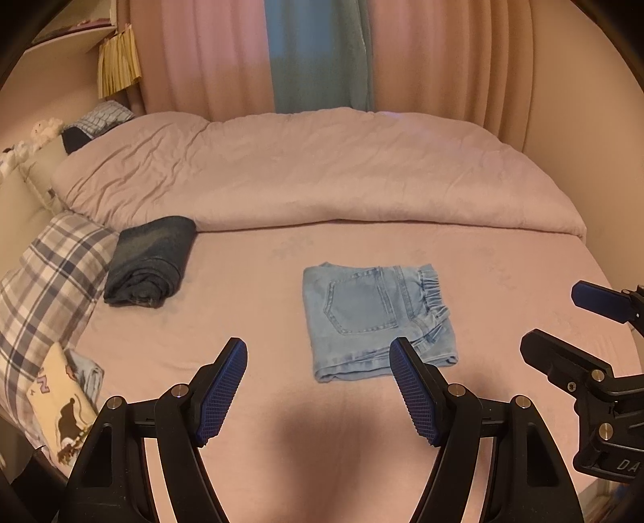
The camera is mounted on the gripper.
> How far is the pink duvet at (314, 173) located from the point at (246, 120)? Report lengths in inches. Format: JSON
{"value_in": 23.0}
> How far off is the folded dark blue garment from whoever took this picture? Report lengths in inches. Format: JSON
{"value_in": 14.0}
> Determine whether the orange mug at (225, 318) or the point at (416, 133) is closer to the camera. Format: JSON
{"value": null}
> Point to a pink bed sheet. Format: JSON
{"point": [250, 322]}
